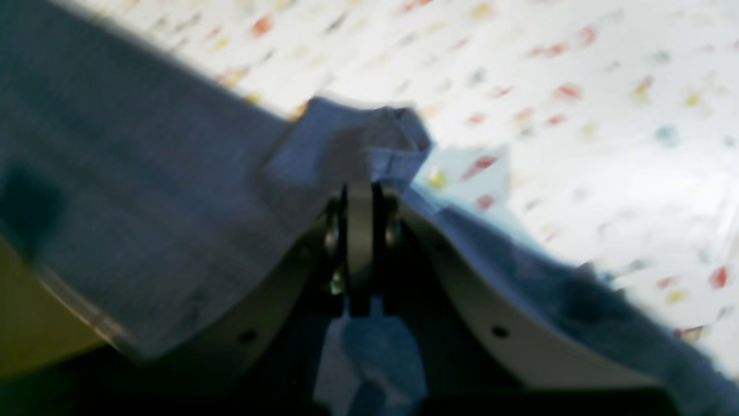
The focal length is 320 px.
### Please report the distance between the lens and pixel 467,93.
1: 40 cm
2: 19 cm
2: 19 cm

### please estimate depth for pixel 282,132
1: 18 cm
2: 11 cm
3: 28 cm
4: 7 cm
1: 18 cm

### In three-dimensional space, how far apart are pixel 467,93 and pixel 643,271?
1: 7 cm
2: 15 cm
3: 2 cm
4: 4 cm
2: 15 cm

